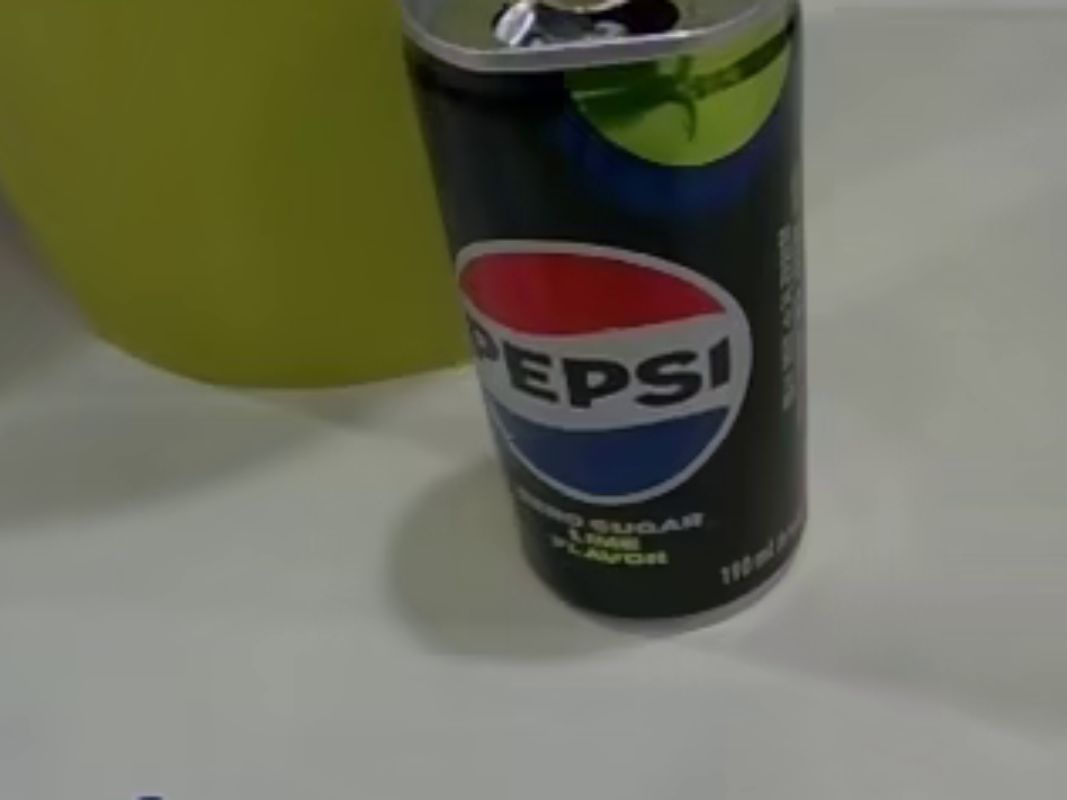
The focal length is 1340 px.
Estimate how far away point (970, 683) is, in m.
0.205
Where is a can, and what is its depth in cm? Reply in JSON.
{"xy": [612, 136], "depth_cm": 15.8}
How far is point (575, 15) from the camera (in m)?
0.167
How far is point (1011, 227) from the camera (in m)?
0.293
